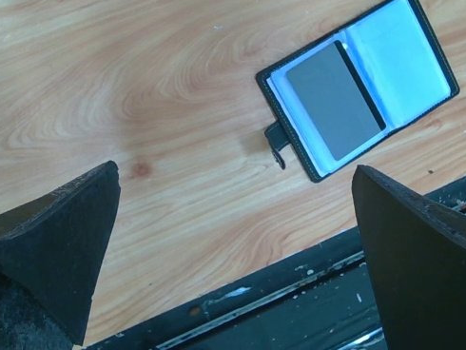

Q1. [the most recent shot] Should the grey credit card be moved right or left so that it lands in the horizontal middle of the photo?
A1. left

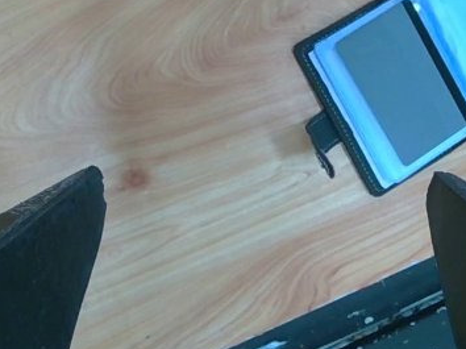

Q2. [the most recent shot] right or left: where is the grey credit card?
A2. right

